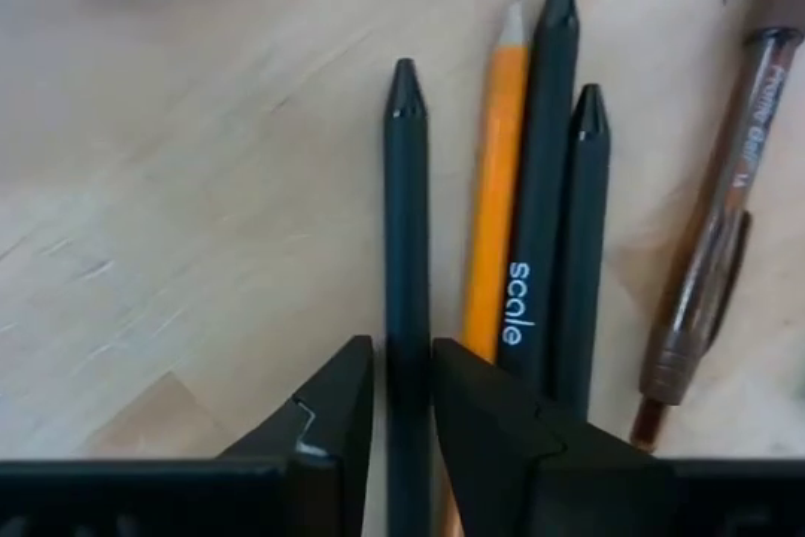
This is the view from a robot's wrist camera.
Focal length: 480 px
In a horizontally flipped, selfie-style version of this photo, is the brown pen at pixel 720,224 on the left or right?
Answer: left
Which way, left or right in the camera's view, would the black pen at pixel 403,269 move if kicked on the side turned away from the brown pen at pixel 720,224?
Answer: right
